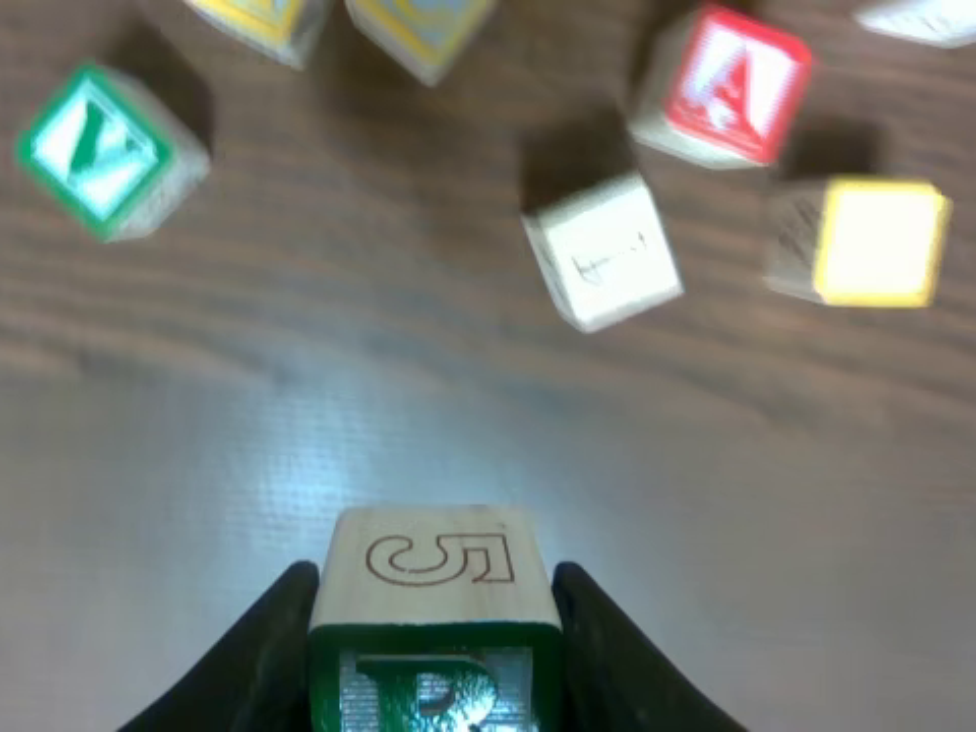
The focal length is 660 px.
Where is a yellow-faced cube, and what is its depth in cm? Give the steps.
Location: (857, 226)
Edge pixels: (856, 306), (861, 178)
Apparent size = sqrt((861 - 856)^2 + (306 - 178)^2) = 128 px
Physical size ≈ 3.3 cm
Depth = focal length * physical size / apparent size = 660 * 3.3 / 128 = 17.0 cm
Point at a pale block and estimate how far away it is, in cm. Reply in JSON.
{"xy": [952, 29], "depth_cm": 17.7}
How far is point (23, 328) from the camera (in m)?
0.203
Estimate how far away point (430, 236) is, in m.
0.199
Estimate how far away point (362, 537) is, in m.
0.093
